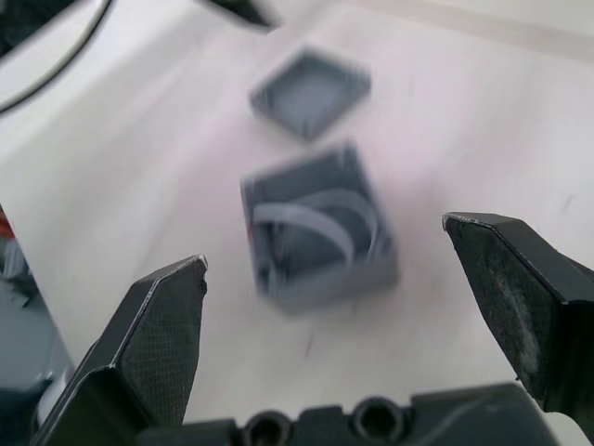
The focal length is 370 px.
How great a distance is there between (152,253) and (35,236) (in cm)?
11.3

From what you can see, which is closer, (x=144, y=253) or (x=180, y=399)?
(x=180, y=399)

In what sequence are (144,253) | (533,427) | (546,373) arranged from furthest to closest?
(144,253) > (546,373) > (533,427)

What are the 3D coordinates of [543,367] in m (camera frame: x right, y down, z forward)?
(0.046, 0.027, 0.066)

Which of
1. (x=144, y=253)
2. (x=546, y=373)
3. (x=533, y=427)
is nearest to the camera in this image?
(x=533, y=427)

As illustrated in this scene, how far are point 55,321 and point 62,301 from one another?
1.4 cm

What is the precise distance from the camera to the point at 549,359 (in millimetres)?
65

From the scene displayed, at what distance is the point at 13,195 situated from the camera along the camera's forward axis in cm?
31.7

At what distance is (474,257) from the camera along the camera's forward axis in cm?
8.9

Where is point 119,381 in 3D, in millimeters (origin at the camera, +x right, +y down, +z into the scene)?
(-31, 28, 62)

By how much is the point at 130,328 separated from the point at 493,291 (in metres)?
0.077

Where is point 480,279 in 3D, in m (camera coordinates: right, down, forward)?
(0.044, 0.014, 0.087)

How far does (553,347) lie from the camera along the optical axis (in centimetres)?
6.3

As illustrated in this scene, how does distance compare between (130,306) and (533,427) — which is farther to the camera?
(130,306)

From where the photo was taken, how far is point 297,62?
32.8 cm

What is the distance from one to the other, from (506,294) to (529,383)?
1.7 cm

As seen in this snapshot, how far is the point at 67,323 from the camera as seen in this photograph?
0.792ft

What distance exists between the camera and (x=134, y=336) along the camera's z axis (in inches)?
2.61

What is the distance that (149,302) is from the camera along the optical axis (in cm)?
7.4

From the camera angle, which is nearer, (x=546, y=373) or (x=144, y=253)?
(x=546, y=373)

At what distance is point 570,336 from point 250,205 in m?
0.153

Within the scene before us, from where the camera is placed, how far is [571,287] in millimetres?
61
